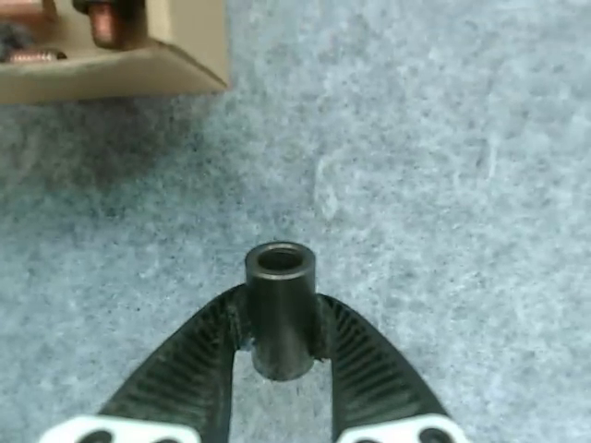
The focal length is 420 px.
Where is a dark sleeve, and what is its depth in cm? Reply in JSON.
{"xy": [280, 318], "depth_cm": 11.0}
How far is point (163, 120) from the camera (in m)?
0.14
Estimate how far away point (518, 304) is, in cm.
14.0
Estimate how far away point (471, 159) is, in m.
0.14
